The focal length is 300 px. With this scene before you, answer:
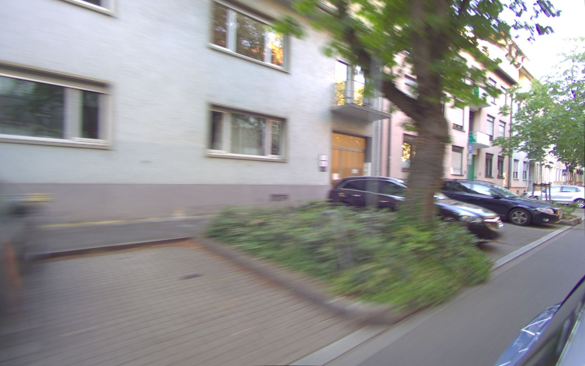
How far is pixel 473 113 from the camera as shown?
2335 centimetres

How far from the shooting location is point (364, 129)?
45.3 ft

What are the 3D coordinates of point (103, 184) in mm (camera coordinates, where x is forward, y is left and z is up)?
(7185, 4389, -108)

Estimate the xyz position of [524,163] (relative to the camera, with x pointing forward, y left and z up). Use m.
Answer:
(31.40, -24.45, 1.63)

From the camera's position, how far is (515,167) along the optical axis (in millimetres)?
29434

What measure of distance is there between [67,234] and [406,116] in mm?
6583

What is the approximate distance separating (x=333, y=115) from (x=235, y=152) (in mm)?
4776

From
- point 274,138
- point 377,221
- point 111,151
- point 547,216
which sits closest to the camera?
point 377,221

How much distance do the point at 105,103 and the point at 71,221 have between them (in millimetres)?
2797

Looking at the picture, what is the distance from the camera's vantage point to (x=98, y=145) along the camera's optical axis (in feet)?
23.3

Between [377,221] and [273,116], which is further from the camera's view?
[273,116]

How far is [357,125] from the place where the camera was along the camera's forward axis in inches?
532

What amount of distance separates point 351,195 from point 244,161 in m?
3.53

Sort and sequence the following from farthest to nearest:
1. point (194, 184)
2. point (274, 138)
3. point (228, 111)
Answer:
point (274, 138)
point (228, 111)
point (194, 184)

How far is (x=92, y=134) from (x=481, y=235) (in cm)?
907

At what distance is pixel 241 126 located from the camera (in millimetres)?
10358

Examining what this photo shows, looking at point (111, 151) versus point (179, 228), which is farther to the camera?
point (111, 151)

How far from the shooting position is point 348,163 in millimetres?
16037

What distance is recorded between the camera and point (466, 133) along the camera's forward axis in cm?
2118

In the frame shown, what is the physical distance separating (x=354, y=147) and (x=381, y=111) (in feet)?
32.8

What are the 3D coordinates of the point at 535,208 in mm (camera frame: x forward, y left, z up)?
(10622, -8665, -976)

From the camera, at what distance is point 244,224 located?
20.6ft

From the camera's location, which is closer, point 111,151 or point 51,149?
point 51,149
